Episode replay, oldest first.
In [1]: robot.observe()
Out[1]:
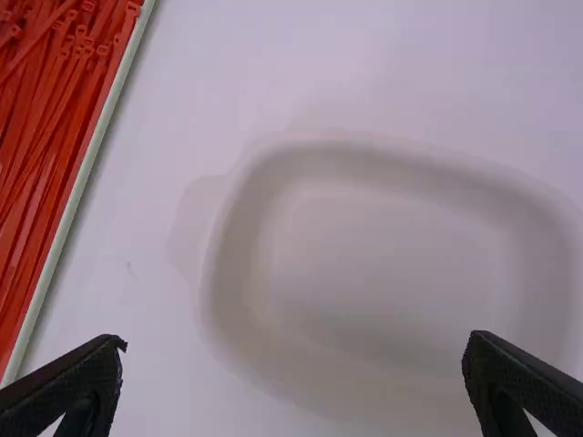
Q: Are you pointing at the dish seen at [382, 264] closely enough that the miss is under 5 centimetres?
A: no
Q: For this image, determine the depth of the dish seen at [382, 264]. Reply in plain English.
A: That's 22.0 centimetres.
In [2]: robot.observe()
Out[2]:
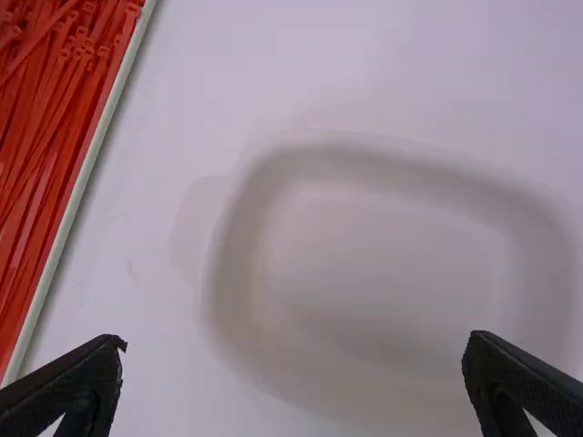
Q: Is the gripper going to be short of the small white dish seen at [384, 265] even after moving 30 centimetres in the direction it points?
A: no
